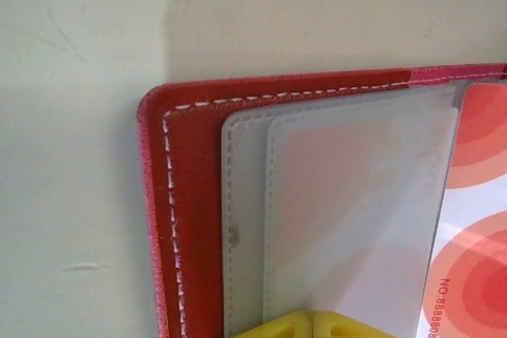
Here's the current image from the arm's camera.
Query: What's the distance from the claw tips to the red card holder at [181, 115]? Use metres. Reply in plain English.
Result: From the end effector fingertips to the red card holder at [181, 115] it is 0.058 m.
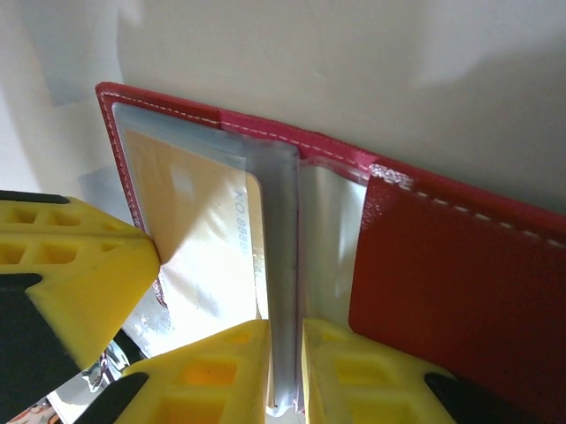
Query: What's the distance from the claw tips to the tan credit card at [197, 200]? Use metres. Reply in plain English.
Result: From the end effector fingertips to the tan credit card at [197, 200] it is 0.043 m.
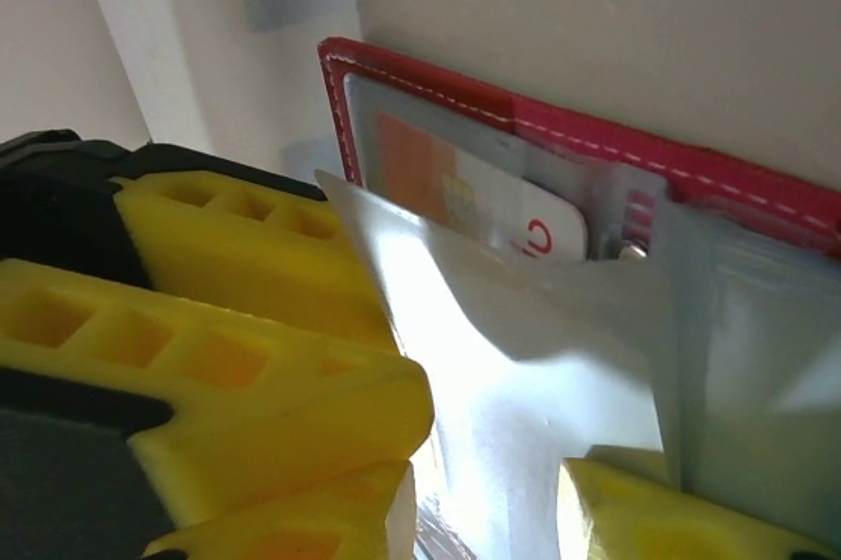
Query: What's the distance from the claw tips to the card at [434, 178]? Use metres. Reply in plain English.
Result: From the end effector fingertips to the card at [434, 178] it is 0.051 m.
